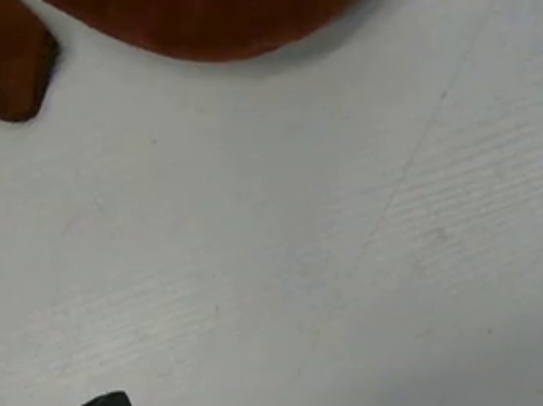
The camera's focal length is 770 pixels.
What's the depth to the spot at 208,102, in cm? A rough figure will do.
The distance from the camera to the spot at 208,102 is 31cm.
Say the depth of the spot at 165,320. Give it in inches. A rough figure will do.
The range from the camera to the spot at 165,320 is 12in.
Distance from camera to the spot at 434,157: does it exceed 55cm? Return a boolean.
False
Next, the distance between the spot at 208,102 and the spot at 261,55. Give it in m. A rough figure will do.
Measured in 3D, the distance from the spot at 208,102 to the spot at 261,55 is 0.03m.
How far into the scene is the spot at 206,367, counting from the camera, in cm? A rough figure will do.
The estimated depth of the spot at 206,367 from the camera is 30cm.
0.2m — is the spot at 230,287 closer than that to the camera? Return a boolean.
False
